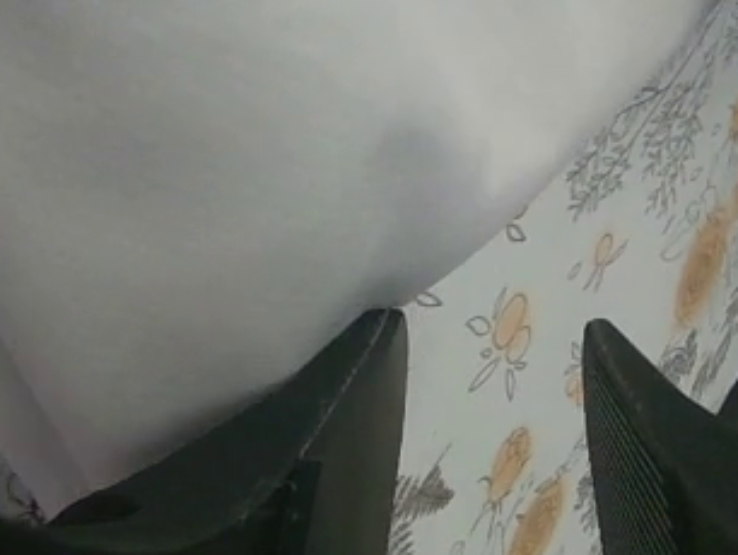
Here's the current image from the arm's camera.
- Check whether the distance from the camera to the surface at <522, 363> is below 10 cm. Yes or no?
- no
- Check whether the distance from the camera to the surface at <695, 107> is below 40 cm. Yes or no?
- yes
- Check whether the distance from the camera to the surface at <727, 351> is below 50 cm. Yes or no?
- yes
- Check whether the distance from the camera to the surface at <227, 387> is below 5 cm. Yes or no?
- no
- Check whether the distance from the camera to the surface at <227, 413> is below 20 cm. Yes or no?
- yes
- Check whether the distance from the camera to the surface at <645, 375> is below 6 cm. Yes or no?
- no
